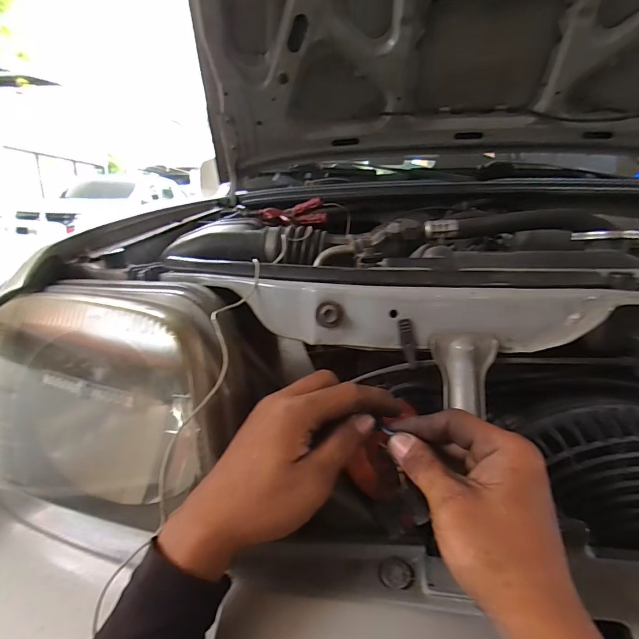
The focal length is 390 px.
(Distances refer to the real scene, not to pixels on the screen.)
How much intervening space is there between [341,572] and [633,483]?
23.7 cm

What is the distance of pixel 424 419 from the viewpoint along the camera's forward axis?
0.270m

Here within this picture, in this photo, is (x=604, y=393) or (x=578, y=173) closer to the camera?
(x=604, y=393)

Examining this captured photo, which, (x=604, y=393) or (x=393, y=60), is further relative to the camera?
(x=393, y=60)

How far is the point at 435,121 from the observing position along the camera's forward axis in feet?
3.149

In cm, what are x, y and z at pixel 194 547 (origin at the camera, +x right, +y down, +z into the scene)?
(-7.3, 13.3, 22.9)

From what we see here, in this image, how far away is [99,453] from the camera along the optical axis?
1.271 ft

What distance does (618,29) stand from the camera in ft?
2.674

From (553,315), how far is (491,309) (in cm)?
5.1

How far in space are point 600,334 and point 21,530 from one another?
0.558 m

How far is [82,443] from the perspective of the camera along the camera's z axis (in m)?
0.377

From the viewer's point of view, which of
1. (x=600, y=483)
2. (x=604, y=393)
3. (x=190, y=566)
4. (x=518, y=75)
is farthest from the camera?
(x=518, y=75)

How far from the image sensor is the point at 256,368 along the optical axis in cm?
35.8

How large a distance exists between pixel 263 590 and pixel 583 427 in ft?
0.945

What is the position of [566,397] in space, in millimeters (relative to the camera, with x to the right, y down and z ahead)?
(222, 70, 353)

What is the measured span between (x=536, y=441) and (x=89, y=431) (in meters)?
0.405

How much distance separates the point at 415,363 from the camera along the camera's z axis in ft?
1.054

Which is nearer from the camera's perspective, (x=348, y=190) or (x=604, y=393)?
(x=604, y=393)

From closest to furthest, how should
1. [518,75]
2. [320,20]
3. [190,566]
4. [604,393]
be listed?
1. [190,566]
2. [604,393]
3. [320,20]
4. [518,75]

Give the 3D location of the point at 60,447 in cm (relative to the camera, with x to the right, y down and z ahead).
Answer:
(-24.3, 12.0, 36.7)

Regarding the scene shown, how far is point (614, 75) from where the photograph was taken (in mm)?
871

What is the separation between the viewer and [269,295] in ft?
1.146

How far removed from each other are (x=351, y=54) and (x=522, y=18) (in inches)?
14.22
